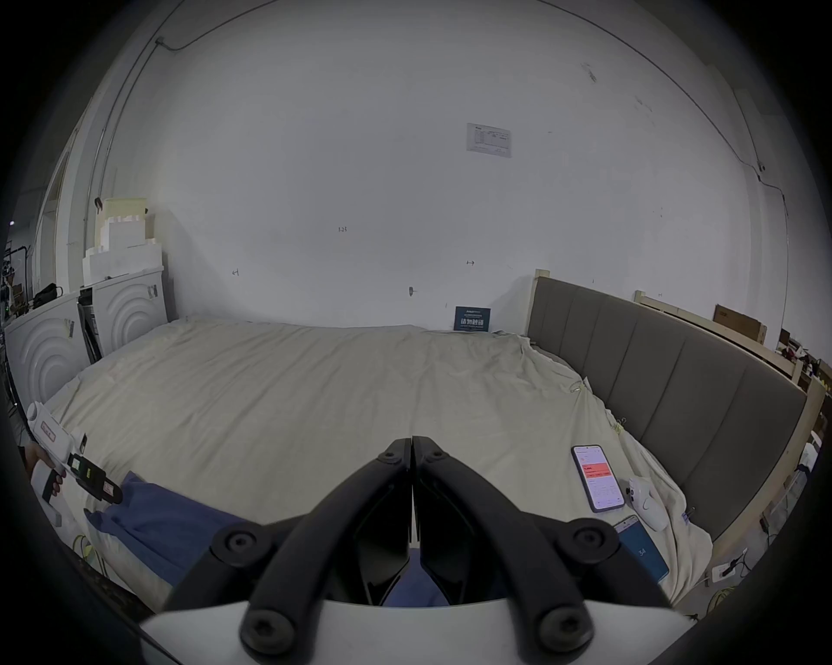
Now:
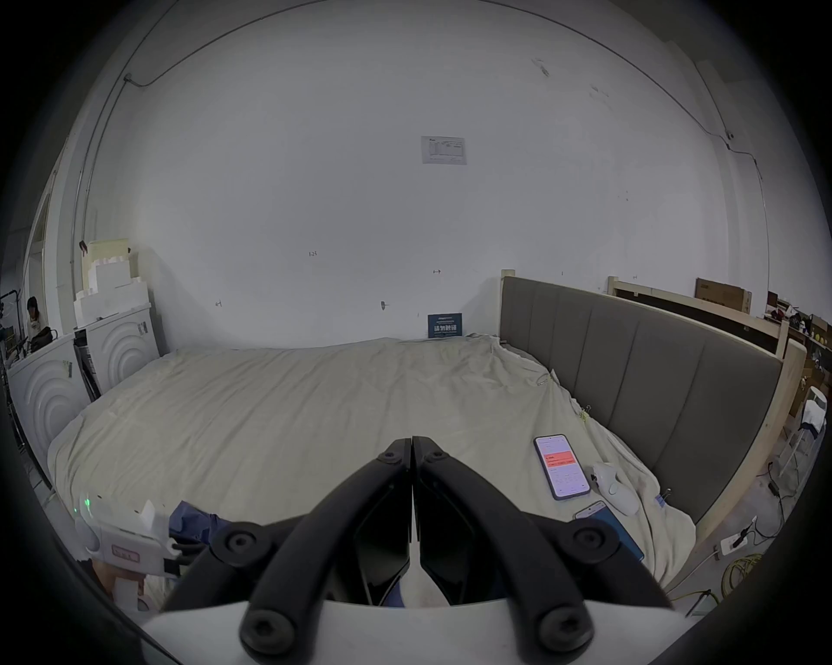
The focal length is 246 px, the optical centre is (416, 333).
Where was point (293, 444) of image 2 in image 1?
[312, 433]
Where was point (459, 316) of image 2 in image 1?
[487, 311]
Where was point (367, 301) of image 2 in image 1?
[394, 286]
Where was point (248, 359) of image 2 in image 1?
[263, 333]
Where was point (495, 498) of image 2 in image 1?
on the gripper
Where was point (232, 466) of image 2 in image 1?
[240, 453]
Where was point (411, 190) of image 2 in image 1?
[452, 176]
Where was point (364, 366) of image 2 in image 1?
[389, 352]
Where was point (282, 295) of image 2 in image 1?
[305, 270]
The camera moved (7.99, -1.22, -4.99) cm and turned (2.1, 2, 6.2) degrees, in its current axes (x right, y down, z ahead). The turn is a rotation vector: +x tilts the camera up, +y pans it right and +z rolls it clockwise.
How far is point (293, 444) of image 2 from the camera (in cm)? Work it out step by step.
In image 1: (312, 433)
Lens distortion: too large to triangulate
Depth ~ 48.5 cm
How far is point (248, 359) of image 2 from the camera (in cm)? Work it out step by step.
In image 1: (263, 333)
Lens distortion: too large to triangulate
Depth ~ 97.6 cm
